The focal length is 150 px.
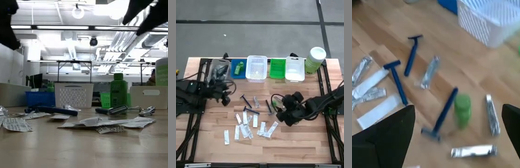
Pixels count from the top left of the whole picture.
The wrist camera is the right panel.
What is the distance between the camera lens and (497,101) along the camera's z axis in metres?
0.302

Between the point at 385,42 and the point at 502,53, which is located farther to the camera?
the point at 385,42

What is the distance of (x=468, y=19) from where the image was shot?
35.0 centimetres

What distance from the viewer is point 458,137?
278 mm

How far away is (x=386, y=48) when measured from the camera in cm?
39.6

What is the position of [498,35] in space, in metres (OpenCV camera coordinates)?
(0.135, -0.105, 0.319)

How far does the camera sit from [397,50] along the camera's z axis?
391mm

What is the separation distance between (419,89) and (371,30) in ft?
0.774

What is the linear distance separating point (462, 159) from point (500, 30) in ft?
0.855

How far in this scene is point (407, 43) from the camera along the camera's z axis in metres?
0.398

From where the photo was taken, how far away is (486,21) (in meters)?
0.304

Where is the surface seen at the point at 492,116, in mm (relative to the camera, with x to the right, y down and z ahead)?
(107, 62, 280)

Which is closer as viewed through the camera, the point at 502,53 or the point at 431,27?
the point at 502,53

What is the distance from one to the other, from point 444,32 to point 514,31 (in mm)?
175

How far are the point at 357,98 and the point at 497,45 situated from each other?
1.107 ft

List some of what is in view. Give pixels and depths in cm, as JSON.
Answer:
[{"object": "small green bottle", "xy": [461, 109], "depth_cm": 21.2}, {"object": "razor", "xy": [444, 114], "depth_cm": 29.6}]

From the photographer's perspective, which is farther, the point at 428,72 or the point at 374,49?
the point at 374,49

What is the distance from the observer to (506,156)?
25.5cm
